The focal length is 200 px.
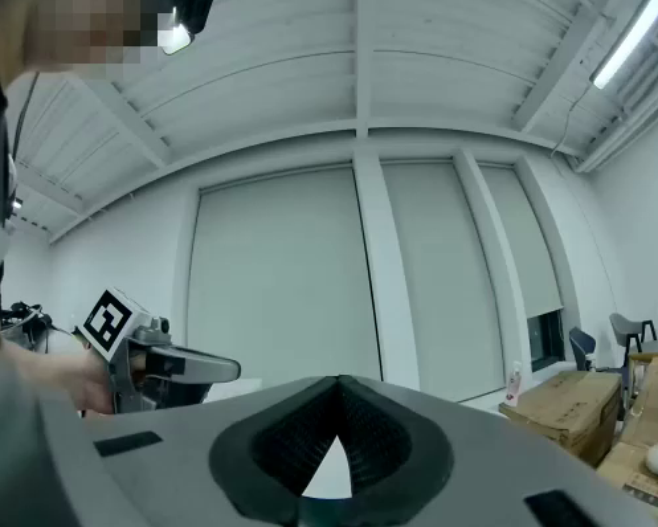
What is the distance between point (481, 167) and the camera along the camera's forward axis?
1.767 metres

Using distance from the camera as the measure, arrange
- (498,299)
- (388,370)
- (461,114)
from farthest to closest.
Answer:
(461,114) → (498,299) → (388,370)

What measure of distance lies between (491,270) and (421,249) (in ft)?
2.140

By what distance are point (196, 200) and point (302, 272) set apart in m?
1.392

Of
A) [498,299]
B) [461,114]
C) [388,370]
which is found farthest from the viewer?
[461,114]

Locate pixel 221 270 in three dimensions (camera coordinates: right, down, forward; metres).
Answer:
(-0.927, 0.052, 1.624)

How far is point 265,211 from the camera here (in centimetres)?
177.0

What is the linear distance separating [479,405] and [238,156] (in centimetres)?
294.1

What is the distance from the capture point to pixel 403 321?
1225 millimetres

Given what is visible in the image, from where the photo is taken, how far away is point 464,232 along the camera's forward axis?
155.1cm

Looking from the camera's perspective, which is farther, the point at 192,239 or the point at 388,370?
the point at 192,239

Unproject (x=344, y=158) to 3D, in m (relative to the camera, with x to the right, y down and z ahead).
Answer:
(0.144, -1.002, 1.800)

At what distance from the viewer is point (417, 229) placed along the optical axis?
159.4cm

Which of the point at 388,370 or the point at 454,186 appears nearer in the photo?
the point at 388,370

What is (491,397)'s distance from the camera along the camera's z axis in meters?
1.051

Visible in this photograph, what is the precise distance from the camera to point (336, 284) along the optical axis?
1.511 meters

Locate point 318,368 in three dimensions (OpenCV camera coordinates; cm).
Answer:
(-8.1, 75.6, 132.2)

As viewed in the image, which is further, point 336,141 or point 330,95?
point 336,141

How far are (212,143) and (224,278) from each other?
4.221 feet

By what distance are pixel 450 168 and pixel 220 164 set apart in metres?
2.305

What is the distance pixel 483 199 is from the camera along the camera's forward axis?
142.9 cm

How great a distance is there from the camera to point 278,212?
5.748ft

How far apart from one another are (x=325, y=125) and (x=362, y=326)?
5.533 feet
